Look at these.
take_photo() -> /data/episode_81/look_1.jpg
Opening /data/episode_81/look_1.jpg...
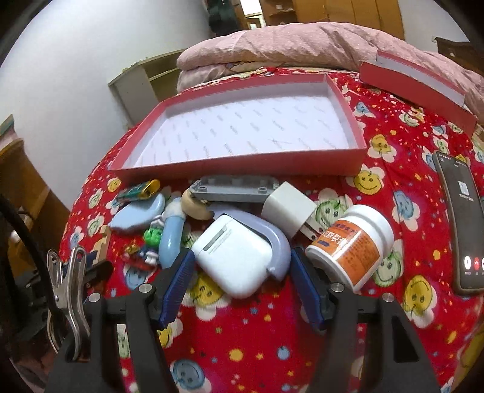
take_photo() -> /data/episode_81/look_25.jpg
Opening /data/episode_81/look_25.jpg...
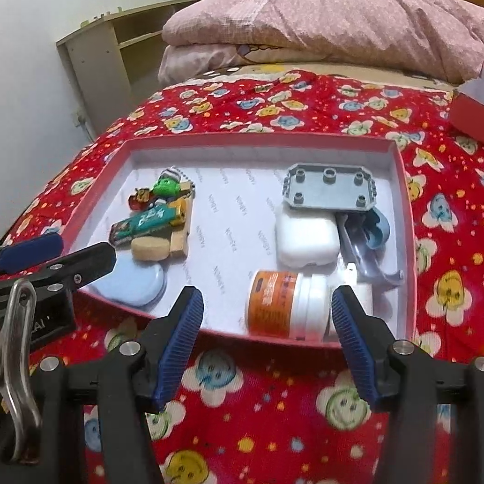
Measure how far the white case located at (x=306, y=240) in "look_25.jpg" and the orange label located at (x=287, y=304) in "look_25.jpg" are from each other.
5.5 cm
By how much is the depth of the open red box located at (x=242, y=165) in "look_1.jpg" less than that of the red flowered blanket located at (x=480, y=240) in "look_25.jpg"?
4.2 cm
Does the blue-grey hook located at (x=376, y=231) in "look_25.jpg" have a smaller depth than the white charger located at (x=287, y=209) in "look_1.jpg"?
no
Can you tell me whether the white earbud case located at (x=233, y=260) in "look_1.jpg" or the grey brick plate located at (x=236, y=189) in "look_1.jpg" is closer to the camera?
the white earbud case
